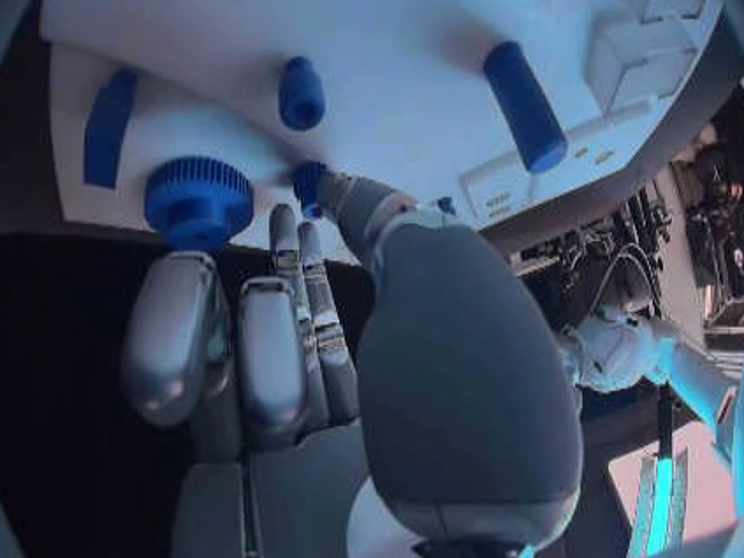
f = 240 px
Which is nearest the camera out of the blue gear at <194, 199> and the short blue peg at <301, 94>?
The short blue peg
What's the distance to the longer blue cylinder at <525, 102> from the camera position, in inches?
2.4 inches
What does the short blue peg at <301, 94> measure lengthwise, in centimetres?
1.9 centimetres
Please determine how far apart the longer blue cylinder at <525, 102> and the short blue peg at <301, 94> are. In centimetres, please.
7.0 centimetres
